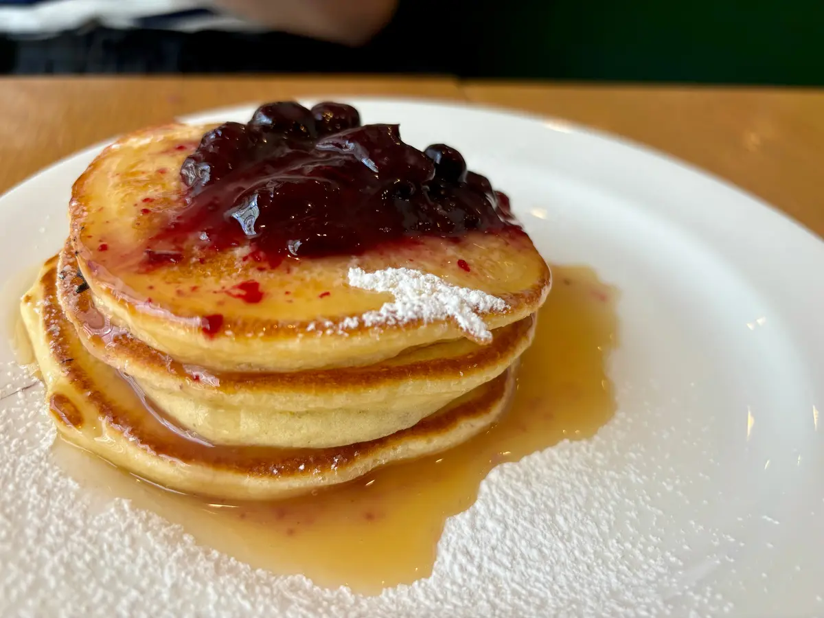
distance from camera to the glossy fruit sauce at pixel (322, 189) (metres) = 0.195
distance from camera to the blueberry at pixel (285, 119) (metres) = 0.219
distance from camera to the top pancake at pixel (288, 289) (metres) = 0.189
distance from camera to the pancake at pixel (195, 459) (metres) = 0.198
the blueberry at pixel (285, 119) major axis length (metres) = 0.015
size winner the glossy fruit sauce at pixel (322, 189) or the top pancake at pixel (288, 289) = top pancake
